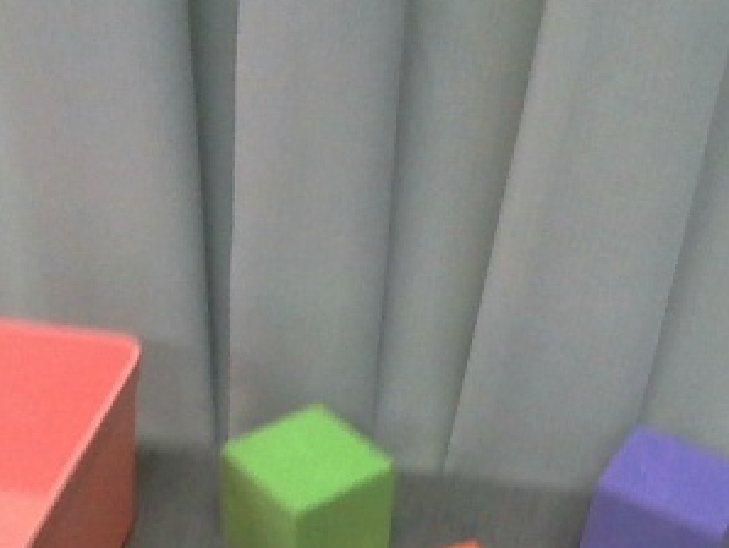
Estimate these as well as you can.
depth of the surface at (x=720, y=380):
517mm
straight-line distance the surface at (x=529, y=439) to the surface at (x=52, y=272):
271mm
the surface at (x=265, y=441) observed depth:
463mm
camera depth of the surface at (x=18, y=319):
537mm
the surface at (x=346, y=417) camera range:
552mm
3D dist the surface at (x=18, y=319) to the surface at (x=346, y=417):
188mm
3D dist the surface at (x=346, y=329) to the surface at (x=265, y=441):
89mm
